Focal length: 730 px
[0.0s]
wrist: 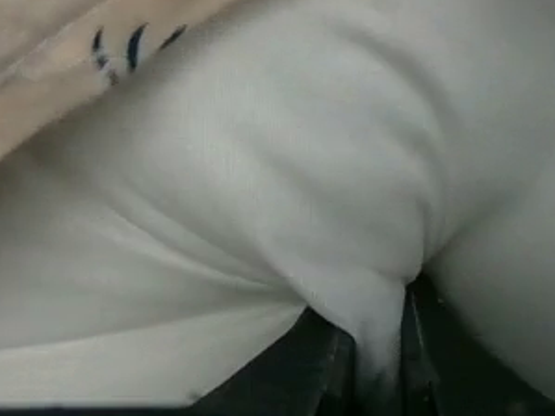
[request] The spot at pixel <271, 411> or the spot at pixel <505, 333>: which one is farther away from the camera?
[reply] the spot at pixel <505, 333>
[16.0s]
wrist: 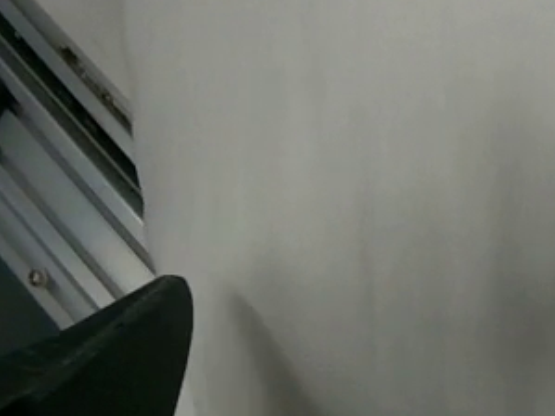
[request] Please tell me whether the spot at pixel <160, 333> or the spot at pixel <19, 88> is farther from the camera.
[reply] the spot at pixel <19, 88>
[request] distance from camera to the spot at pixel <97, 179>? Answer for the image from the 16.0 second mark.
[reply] roughly 43.3 centimeters
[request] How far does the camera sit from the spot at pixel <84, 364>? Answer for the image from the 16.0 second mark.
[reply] roughly 10.0 centimeters
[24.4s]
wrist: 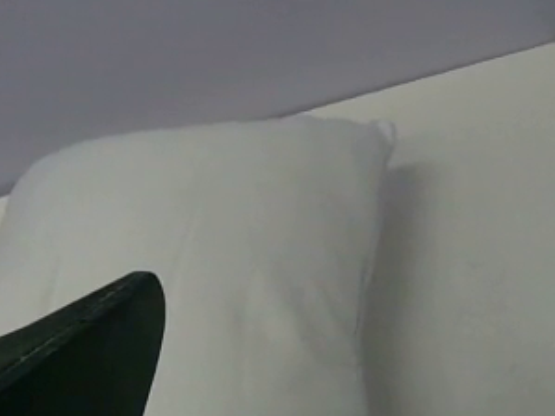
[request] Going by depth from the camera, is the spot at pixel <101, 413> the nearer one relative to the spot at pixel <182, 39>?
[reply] yes
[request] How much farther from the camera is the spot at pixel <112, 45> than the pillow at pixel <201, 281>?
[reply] roughly 22.3 centimeters
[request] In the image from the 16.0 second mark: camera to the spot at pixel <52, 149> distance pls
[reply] roughly 44.5 centimeters
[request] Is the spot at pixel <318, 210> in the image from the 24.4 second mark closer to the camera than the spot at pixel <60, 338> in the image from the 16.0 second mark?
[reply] no
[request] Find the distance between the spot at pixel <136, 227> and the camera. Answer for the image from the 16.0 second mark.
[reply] roughly 42.0 centimeters
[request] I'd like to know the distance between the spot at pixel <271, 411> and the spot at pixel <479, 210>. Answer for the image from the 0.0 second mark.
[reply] roughly 6.4 centimeters
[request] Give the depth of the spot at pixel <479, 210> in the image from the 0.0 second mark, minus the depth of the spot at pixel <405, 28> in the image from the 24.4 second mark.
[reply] -59.1 centimeters
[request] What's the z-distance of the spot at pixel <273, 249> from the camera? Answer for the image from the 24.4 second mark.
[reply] roughly 49.1 centimeters
